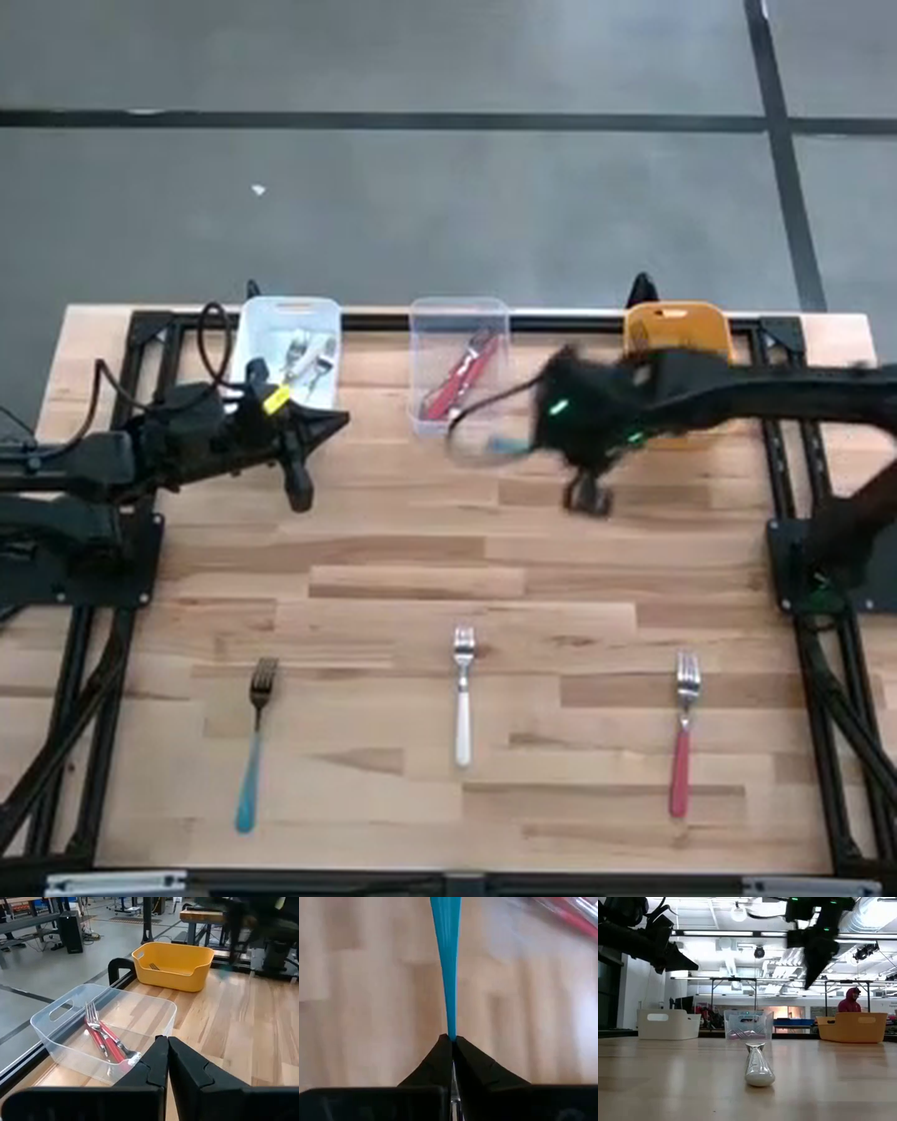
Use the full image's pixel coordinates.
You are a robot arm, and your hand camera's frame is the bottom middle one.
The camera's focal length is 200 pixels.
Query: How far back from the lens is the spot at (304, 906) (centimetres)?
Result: Around 19.9 cm
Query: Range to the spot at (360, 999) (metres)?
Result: Around 0.216 m
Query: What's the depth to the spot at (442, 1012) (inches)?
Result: Around 9.3 in
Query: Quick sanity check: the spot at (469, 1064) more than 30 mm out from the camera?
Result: Yes
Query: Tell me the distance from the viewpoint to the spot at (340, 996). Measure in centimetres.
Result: Around 21.1 cm
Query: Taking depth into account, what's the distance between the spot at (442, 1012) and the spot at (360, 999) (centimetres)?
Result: Around 9.2 cm
